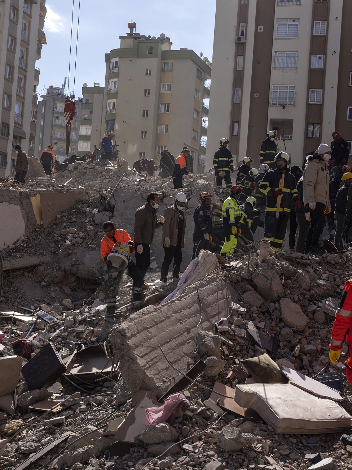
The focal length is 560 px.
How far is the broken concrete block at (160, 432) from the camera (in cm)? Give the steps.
Edge pixels: (137, 437), (176, 430)
Actual span ≈ 32.4 cm
Span in pixels = sqrt((176 - 137)^2 + (437 - 430)^2) = 40 px
Distance = focal length * actual span / span in pixels = 560 * 32.4 / 40 = 453.6 cm
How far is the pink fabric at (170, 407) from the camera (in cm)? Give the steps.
Edge pixels: (148, 422), (188, 400)
Actual span ≈ 39.7 cm
Span in pixels = sqrt((188 - 148)^2 + (422 - 400)^2) = 46 px
Distance = focal length * actual span / span in pixels = 560 * 39.7 / 46 = 483.3 cm
